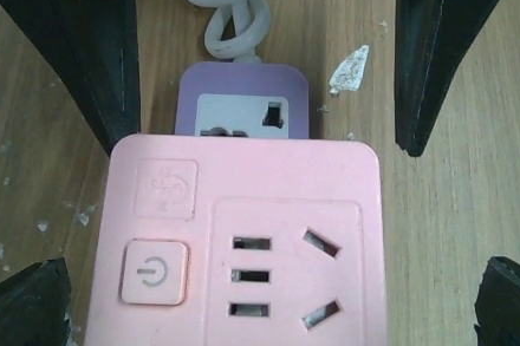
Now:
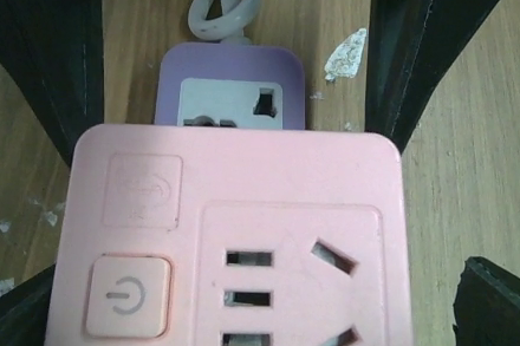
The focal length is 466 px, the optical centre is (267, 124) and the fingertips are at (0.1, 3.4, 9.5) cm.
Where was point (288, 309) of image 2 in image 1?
[283, 285]
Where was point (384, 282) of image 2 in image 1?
[363, 264]
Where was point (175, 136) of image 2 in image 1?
[192, 144]
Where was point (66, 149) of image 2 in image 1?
[107, 146]
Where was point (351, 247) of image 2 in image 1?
[336, 235]
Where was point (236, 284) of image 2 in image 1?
[242, 264]
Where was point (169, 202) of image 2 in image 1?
[187, 198]
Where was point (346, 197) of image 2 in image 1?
[333, 194]
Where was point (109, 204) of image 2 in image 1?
[139, 199]
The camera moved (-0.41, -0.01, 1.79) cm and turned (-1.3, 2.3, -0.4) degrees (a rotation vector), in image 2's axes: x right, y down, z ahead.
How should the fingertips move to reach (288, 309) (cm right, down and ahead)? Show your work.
Same point in image 1: (283, 285)
Lens distortion: small
Without the rotation = (283, 285) rotated by (1.3, -2.3, 0.4) degrees = (263, 273)
Disparity in y = 273 − 309 = -36 px
Pixels from centre = 273 − 124 = 149 px
Depth = (focal length × move down − pixels from centre × move ahead) / disparity = (466 × (-0.01) − 149 × 1.79) / (-36) = (-4.66 − 266.71) / (-36) = -271.37 / (-36) = 7.5 cm
Right of the camera = (x − centre x) × depth / focal length = (288 − 267) × 7.5 / 466 = 0.3 cm
Down from the camera = (y − centre y) × depth / focal length = (309 − 124) × 7.5 / 466 = 3.0 cm
Offset = (right, down, depth) − fingertips = (0.3, 3.0, 7.5) − (0.1, 3.4, 9.5) = (0.2, -0.4, -2.0) cm
If I closed now, would that point be between the fingertips? maybe
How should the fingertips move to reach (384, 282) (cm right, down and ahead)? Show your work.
Same point in image 1: (363, 264)
Lens distortion: small
Without the rotation = (363, 264) rotated by (1.3, -2.3, 0.4) degrees = (342, 252)
Disparity in x = 342 − 384 = -42 px
Pixels from centre = 342 − 267 = 75 px
Depth = (focal length × move right − pixels from centre × move ahead) / disparity = (466 × (-0.41) − 75 × 1.79) / (-42) = (-191.06 − 134.25) / (-42) = -325.31 / (-42) = 7.7 cm
Right of the camera = (x − centre x) × depth / focal length = (384 − 267) × 7.7 / 466 = 1.9 cm
Down from the camera = (y − centre y) × depth / focal length = (282 − 124) × 7.7 / 466 = 2.6 cm
Offset = (right, down, depth) − fingertips = (1.9, 2.6, 7.7) − (0.1, 3.4, 9.5) = (1.8, -0.8, -1.8) cm
If I closed now, would that point be between the fingertips? maybe
